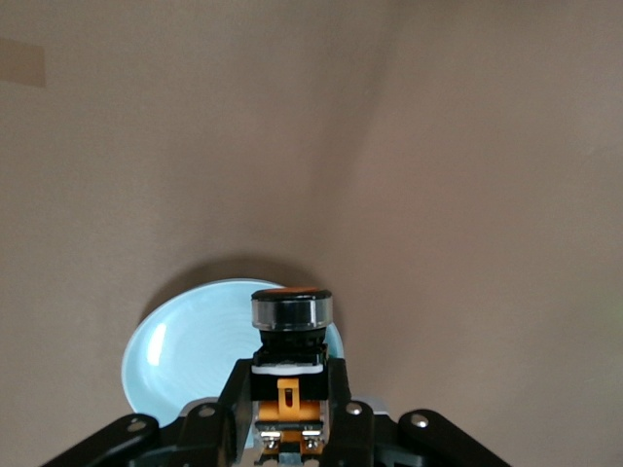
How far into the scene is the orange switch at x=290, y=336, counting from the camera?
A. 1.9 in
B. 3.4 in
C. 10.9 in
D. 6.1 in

D

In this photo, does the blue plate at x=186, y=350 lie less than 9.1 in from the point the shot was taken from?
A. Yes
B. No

B

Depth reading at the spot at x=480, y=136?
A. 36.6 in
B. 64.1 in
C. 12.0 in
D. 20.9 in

C

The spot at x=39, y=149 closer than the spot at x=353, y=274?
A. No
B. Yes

B

